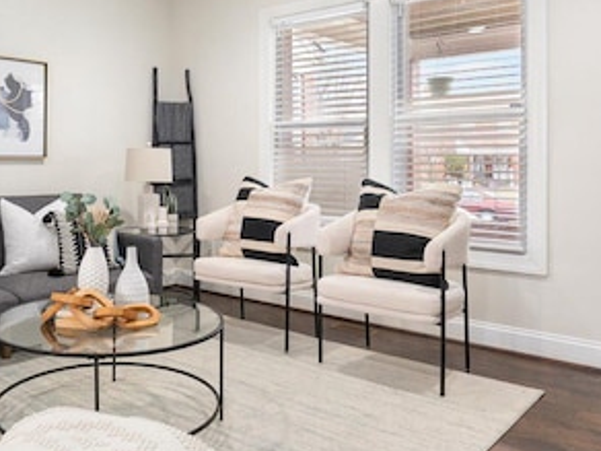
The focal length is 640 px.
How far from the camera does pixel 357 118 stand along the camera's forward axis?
442cm

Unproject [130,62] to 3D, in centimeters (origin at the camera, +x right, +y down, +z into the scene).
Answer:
(-136, -130, 489)

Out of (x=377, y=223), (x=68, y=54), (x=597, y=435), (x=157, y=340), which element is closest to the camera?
(x=157, y=340)

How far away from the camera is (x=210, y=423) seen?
2.69m

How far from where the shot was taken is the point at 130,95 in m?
4.92

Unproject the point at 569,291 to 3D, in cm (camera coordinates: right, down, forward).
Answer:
(137, 32, 379)

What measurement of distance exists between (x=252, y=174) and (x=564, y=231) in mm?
2118

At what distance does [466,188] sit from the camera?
160 inches

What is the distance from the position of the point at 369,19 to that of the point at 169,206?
197cm

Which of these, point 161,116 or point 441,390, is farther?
point 161,116

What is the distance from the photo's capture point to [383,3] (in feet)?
13.7

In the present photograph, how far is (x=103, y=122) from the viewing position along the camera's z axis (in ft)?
15.4

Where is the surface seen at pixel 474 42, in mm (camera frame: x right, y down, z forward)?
(1001, -1099, 3948)

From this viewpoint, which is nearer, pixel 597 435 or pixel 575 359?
pixel 597 435

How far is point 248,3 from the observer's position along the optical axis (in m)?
4.79

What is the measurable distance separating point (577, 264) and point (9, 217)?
3156 mm

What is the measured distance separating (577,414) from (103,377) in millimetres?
2096

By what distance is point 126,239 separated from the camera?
3946mm

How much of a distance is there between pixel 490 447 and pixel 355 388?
71 centimetres

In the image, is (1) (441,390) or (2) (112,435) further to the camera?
(1) (441,390)

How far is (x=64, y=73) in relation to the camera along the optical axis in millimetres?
4360

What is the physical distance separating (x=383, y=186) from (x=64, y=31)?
249 cm

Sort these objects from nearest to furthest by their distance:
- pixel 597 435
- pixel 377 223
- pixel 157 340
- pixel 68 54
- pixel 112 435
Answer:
pixel 112 435 < pixel 157 340 < pixel 597 435 < pixel 377 223 < pixel 68 54
